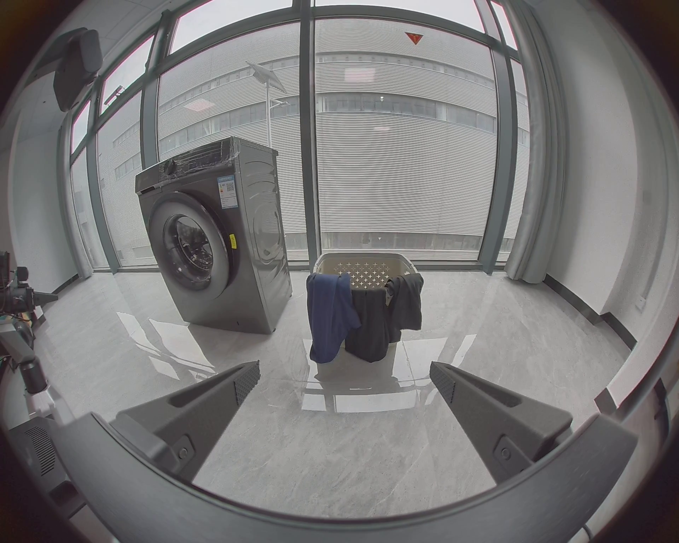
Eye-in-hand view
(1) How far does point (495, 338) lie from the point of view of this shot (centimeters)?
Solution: Looks like 74.2 cm.
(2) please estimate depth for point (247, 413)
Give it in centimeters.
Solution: Somewhere near 49.8 cm.
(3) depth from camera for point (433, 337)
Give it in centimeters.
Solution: About 80.4 cm from the camera.
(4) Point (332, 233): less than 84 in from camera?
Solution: Yep
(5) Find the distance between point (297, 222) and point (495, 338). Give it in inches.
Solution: That's roughly 58.0 in.
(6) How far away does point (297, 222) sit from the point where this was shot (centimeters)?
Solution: Approximately 136.1 cm.
